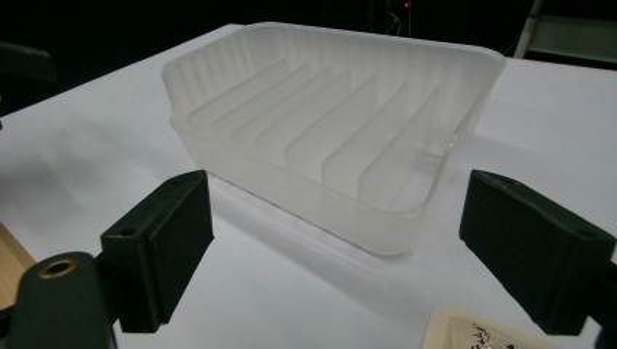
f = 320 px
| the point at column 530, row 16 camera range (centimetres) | 133.7 |
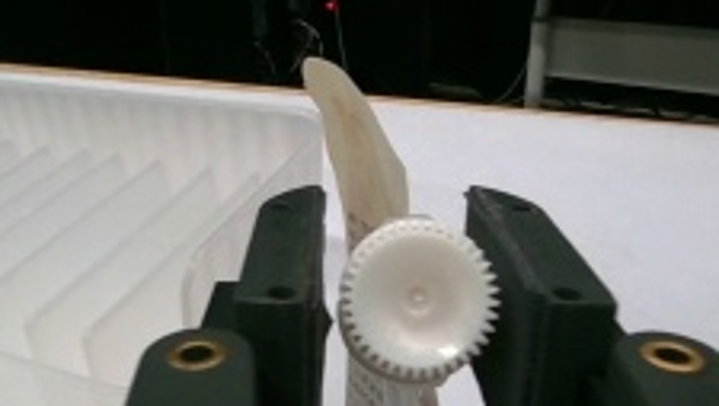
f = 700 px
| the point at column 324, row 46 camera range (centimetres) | 208.0 |
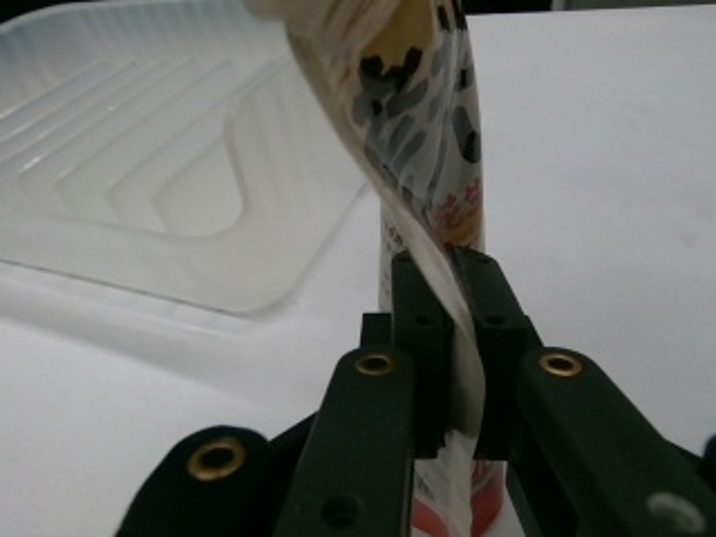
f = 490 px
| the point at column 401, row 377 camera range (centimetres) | 6.8 |
